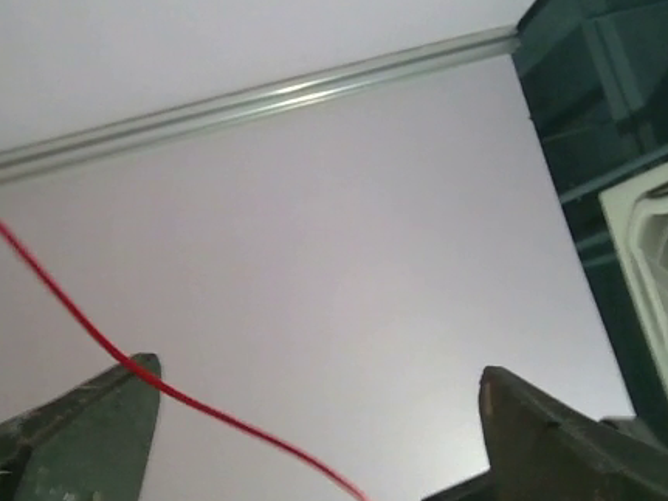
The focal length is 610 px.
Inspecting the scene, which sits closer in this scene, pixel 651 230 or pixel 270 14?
pixel 270 14

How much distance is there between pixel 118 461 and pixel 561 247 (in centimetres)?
91.8

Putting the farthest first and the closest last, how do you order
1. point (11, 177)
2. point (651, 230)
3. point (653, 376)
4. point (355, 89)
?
point (653, 376), point (651, 230), point (355, 89), point (11, 177)

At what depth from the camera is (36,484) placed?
8.4cm

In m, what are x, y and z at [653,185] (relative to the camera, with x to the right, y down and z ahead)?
(1.202, -0.243, 2.318)

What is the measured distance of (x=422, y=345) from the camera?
874 millimetres

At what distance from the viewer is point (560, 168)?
346.9 centimetres

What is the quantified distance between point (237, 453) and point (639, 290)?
2207 millimetres

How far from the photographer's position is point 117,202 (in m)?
0.82

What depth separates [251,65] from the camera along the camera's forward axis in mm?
798

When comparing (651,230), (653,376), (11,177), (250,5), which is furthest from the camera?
(653,376)

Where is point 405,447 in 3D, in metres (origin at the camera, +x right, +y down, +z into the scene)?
(0.101, 0.279, 0.842)

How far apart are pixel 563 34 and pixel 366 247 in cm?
273.0

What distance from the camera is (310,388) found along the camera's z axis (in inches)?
32.74

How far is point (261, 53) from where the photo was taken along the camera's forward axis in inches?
30.40

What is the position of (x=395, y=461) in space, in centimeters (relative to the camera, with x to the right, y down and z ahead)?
(8.7, 29.8, 83.7)

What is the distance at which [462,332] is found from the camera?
2.916ft

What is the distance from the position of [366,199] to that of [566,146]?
281.2cm

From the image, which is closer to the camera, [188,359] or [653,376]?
[188,359]

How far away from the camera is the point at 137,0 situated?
577 millimetres

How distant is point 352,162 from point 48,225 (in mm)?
431

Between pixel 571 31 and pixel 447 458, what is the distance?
2837mm

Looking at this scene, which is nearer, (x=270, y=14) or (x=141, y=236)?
(x=270, y=14)
